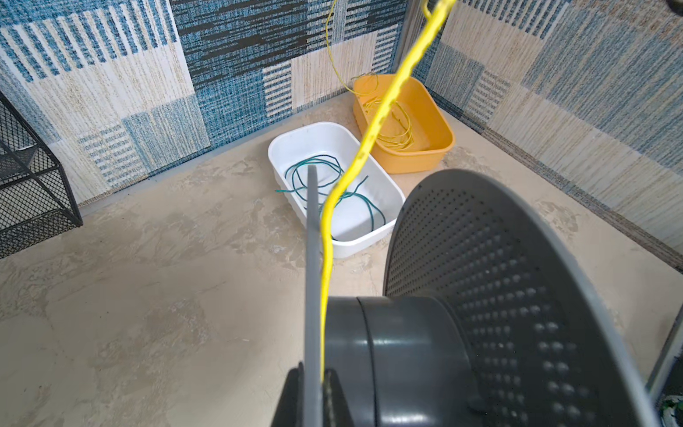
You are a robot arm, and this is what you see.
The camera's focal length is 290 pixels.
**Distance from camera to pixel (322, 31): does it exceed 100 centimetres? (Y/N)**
N.

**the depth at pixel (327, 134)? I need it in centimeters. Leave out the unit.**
58

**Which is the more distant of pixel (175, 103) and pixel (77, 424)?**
pixel (175, 103)

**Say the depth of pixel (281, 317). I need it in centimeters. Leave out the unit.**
41

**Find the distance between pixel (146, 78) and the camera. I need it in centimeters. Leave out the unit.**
45

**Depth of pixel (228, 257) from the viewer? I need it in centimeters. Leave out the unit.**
45

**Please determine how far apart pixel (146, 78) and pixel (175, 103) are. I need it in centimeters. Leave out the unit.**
6

